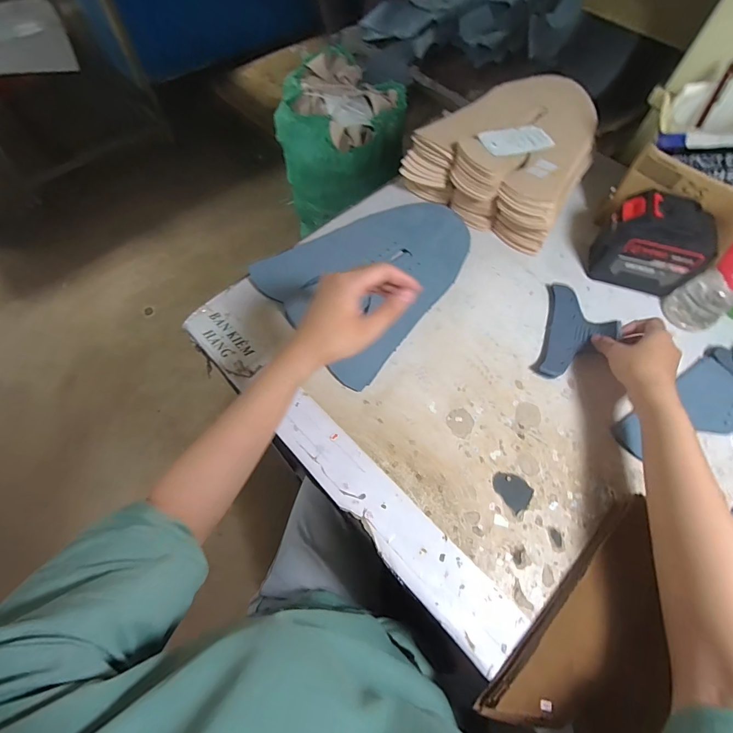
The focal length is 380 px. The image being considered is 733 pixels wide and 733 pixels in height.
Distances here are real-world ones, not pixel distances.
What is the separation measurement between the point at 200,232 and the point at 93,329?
0.704 m

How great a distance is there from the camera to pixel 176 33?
1.835 meters

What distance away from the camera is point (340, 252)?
542 mm

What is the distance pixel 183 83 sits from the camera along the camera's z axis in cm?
197.8

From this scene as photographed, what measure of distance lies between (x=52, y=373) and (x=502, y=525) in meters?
1.645

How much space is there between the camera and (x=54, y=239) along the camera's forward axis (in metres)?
1.688

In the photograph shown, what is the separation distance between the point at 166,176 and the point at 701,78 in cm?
218.0

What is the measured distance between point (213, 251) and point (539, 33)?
1.450m

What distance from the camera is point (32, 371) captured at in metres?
1.392

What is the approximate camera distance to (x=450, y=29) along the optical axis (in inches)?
46.72

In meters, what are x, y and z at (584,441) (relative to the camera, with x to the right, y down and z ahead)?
(0.248, 0.086, 0.436)

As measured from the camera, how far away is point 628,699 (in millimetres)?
303

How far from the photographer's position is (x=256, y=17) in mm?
1991

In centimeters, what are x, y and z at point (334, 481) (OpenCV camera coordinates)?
(-3.4, 12.2, 40.4)

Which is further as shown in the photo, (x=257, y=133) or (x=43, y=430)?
(x=257, y=133)

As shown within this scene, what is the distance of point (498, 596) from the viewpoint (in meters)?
0.362

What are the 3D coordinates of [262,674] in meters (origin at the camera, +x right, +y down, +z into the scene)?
(-0.058, 0.172, 0.214)

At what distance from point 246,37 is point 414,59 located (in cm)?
146.0

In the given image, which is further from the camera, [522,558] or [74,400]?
[74,400]

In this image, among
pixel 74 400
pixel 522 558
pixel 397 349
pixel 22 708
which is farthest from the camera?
pixel 74 400

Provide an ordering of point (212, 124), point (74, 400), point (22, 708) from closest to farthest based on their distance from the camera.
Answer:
point (22, 708)
point (74, 400)
point (212, 124)

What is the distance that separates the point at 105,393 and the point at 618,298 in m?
1.677

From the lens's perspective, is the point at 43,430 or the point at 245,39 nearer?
the point at 43,430
